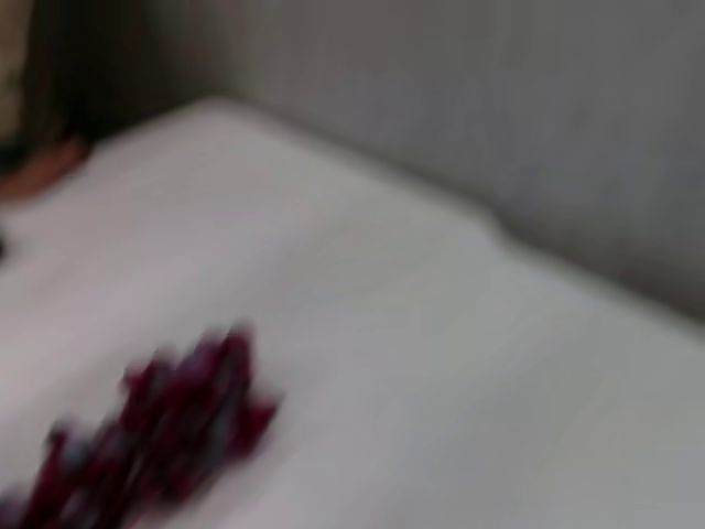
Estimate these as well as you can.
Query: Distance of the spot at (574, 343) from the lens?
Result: 44.5 centimeters, roughly.
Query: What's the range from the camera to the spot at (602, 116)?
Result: About 47.4 centimeters from the camera.
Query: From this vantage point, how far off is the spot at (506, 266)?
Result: Depth: 51.5 centimeters.
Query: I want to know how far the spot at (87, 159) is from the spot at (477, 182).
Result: The distance is about 39.3 centimeters.
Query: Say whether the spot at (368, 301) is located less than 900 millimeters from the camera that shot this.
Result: Yes
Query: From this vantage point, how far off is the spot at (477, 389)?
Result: Roughly 41.4 centimeters from the viewpoint.
